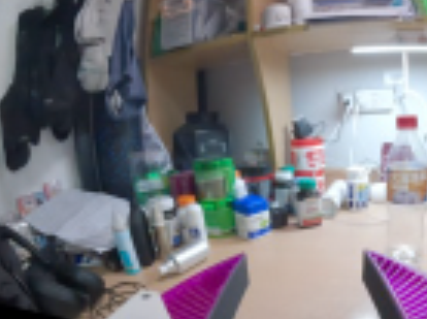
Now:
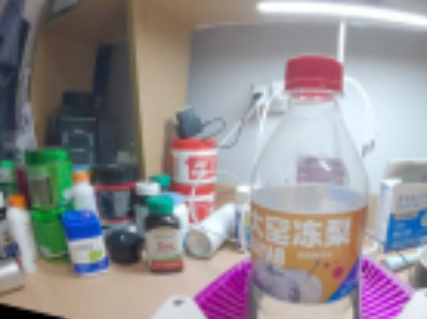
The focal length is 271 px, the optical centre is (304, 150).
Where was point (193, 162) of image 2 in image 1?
[311, 155]
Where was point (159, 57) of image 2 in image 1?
[275, 83]
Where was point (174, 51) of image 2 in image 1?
[282, 75]
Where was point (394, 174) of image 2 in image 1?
out of view
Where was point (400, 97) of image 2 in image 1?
out of view
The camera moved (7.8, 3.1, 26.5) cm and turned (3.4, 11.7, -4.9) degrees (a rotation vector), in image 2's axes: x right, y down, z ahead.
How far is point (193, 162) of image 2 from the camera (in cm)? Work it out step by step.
Same point in image 1: (311, 155)
Lens distortion: too large to triangulate
Depth ≈ 51.6 cm
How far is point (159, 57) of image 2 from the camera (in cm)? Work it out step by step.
Same point in image 1: (275, 83)
Lens distortion: too large to triangulate
Depth ≈ 48.1 cm
